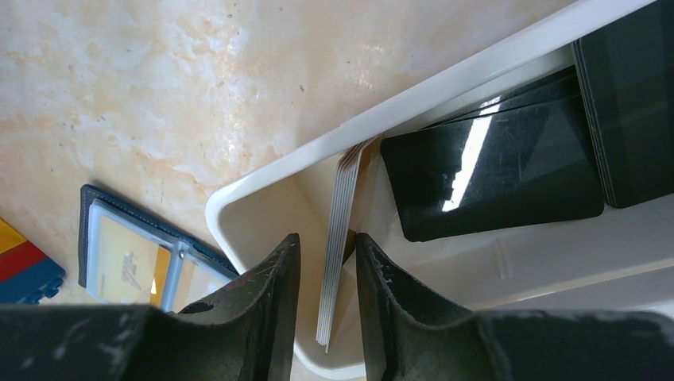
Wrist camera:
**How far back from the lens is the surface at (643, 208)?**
Estimated at 5.5 inches.

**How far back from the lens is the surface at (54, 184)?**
Estimated at 9.6 inches.

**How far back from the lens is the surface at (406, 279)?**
Estimated at 3.7 inches.

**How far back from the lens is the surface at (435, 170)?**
Estimated at 6.4 inches.

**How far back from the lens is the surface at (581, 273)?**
Estimated at 5.0 inches.

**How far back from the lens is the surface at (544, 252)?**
Estimated at 5.7 inches.

